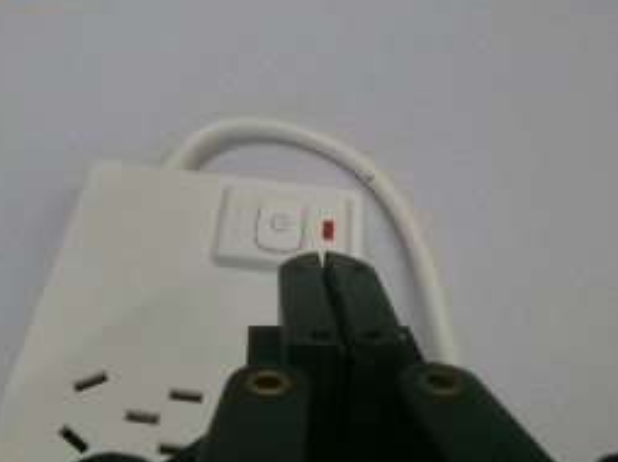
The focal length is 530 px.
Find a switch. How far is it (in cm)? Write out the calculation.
Position in the image: (281, 217)
Edge pixels: (259, 226), (302, 226)
Size in the image = 302 - 259 = 43 px
True size: about 1.3 cm
Distance from the camera = focal length * true size / size in the image = 530 * 1.3 / 43 = 16.0 cm
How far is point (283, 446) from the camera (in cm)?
6.1
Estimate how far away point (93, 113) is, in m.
0.209
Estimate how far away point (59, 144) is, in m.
0.200
